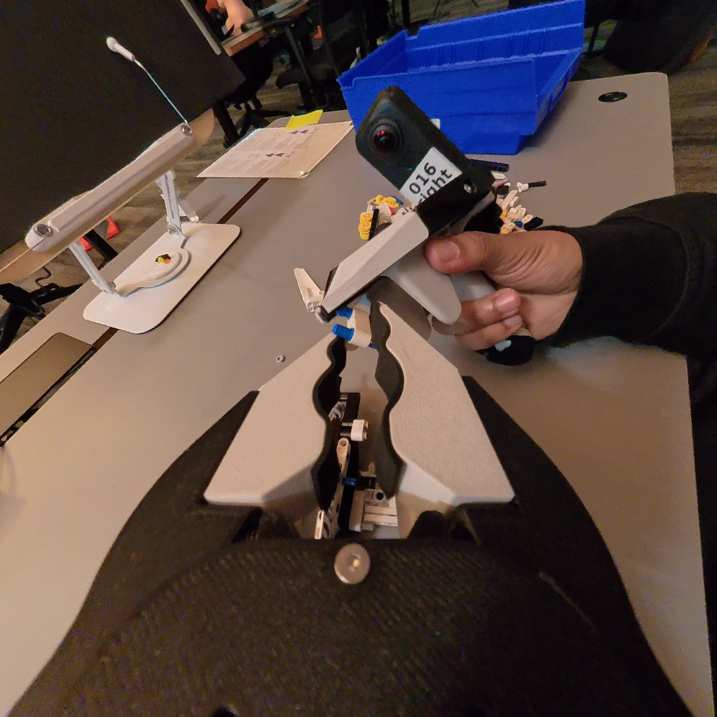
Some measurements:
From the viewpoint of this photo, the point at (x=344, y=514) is 20.4 cm away.
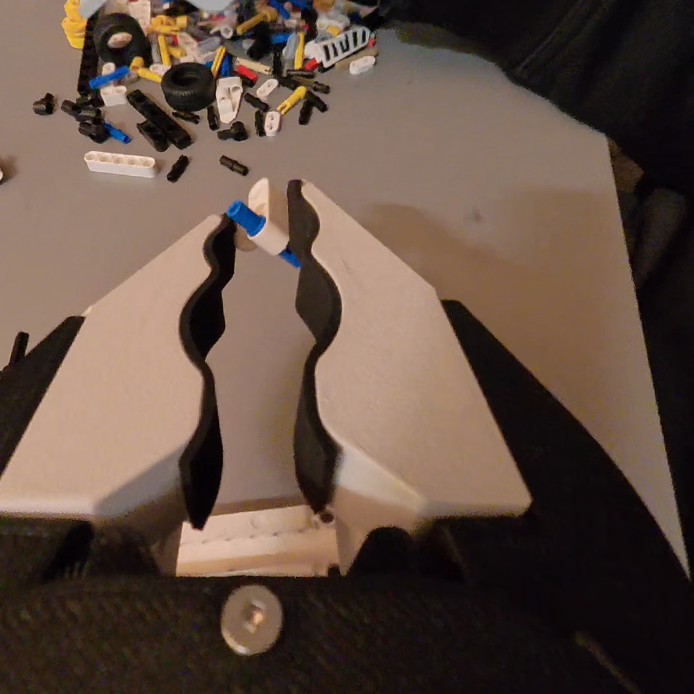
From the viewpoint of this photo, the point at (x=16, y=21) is 30.1 cm away.
